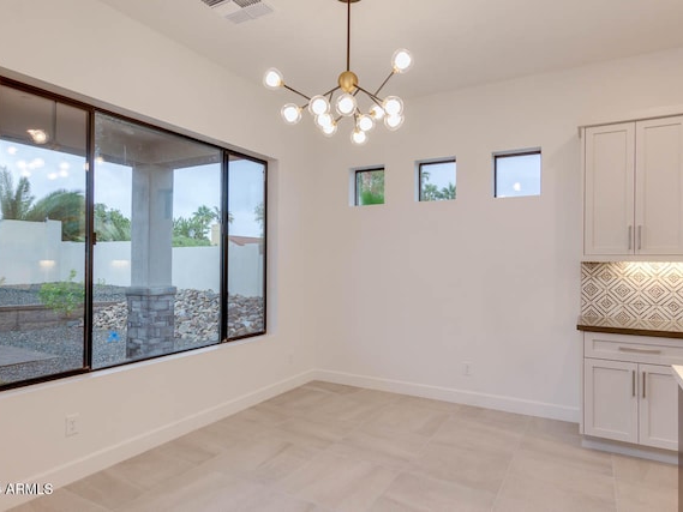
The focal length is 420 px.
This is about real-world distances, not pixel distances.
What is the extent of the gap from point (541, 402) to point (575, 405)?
0.89 feet

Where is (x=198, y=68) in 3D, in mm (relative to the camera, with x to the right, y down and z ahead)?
(-1208, -1587, 3625)

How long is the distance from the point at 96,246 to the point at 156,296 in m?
0.65

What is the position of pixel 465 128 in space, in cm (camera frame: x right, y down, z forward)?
(124, -127, 420)

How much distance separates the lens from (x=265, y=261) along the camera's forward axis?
461cm

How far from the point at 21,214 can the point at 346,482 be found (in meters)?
2.63

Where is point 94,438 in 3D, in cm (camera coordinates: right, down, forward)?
(-163, 121, 285)

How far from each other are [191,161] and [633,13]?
3574mm

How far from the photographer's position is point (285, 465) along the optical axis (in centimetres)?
294

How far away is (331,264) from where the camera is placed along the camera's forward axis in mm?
4989

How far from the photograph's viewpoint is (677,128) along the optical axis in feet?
9.85

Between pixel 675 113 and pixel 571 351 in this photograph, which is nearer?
pixel 675 113

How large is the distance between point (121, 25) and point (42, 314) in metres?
2.05

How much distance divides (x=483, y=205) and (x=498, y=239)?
360mm

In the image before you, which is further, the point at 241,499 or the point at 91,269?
the point at 91,269

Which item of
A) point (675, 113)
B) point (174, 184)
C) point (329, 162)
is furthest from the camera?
point (329, 162)

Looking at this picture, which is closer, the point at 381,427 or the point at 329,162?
the point at 381,427

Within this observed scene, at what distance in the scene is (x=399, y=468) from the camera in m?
2.89

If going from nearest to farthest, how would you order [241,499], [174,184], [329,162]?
[241,499]
[174,184]
[329,162]

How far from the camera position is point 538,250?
3853 millimetres

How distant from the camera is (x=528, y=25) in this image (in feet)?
10.0

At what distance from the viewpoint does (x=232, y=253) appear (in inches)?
165

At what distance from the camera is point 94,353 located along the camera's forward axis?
2999mm
